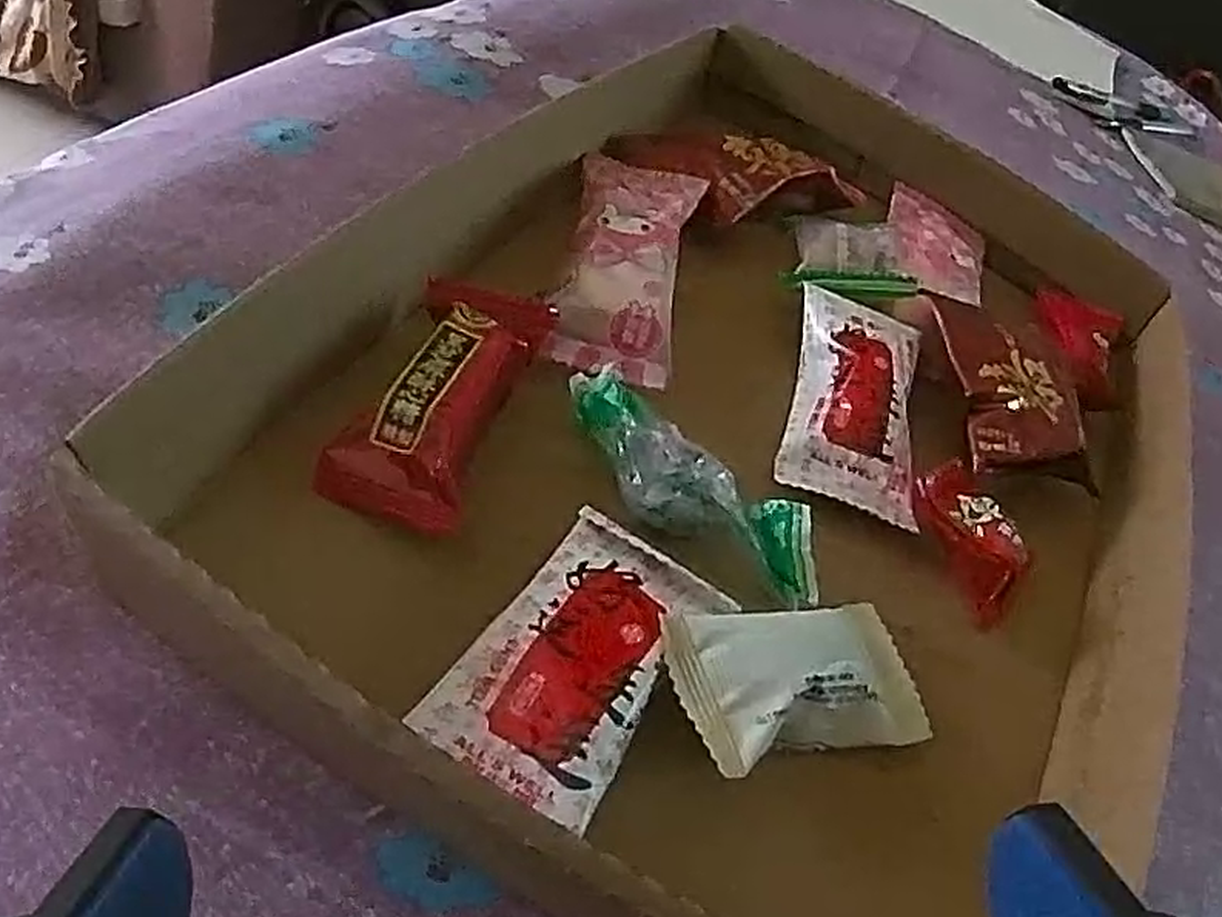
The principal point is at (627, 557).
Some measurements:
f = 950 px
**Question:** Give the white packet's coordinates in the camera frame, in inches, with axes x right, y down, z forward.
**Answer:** 1.5, 1.1, 6.8

